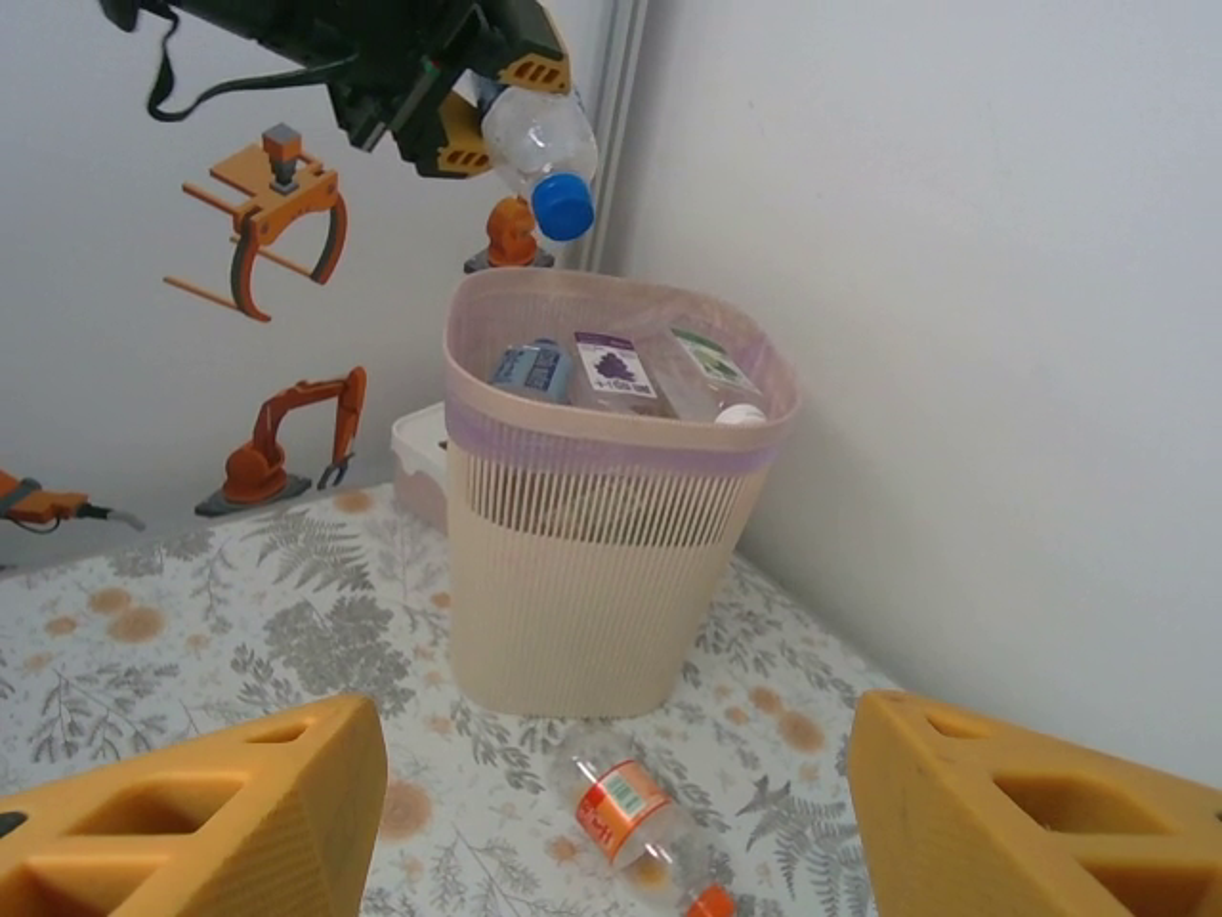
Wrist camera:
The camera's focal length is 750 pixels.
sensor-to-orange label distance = 49.7 cm.
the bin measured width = 21.6 cm.
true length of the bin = 36.9 cm.
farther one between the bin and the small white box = The small white box.
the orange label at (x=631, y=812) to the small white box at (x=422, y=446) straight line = 42.7 cm.
